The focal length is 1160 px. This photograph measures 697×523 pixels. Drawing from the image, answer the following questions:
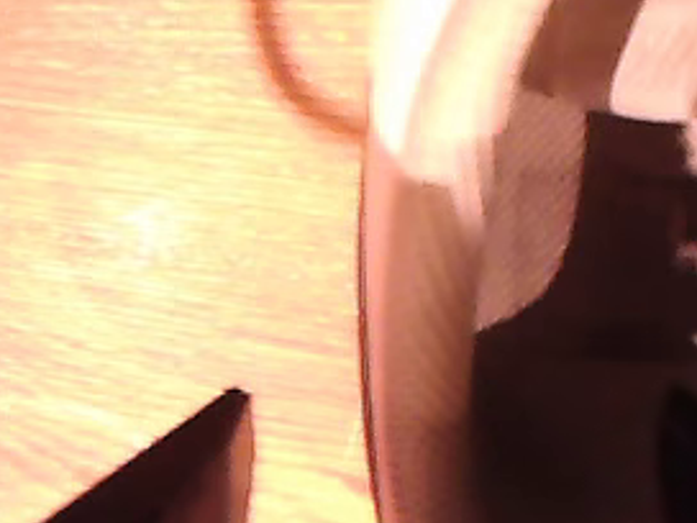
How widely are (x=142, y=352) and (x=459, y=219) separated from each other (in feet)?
0.385

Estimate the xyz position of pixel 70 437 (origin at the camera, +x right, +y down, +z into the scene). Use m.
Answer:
(-0.050, 0.031, 0.218)

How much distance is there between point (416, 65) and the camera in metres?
0.104

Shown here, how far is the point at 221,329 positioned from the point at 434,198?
109 mm

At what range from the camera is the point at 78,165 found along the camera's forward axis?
20.6 cm

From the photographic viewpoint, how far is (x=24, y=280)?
8.36 inches

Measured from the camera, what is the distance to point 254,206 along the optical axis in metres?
0.202

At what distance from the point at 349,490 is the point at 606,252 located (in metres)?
0.065

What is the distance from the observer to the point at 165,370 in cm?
21.2

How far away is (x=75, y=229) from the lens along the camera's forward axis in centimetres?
20.9

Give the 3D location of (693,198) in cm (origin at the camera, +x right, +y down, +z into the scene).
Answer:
(5.4, -1.0, 18.1)

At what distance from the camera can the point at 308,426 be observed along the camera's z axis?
0.211m

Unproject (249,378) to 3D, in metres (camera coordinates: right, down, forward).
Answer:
(-0.017, 0.020, 0.210)

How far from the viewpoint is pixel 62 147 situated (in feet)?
0.673

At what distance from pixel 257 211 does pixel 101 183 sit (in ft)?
0.091

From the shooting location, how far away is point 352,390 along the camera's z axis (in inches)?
8.18
